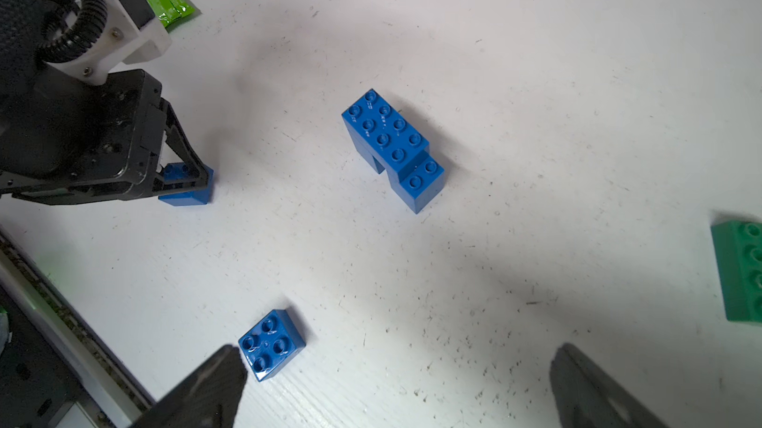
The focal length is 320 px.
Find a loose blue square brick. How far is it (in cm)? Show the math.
Position in the image: (270, 345)
Endpoints: (254, 326), (286, 362)
Apparent size = sqrt((286 - 254)**2 + (362 - 326)**2) = 48 px
Real size ~ 3.4 cm
Depth = focal length * real size / apparent size = 320 * 3.4 / 48 = 22.7 cm
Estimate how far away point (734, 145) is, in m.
0.261
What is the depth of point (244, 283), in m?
0.259
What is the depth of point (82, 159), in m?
0.174
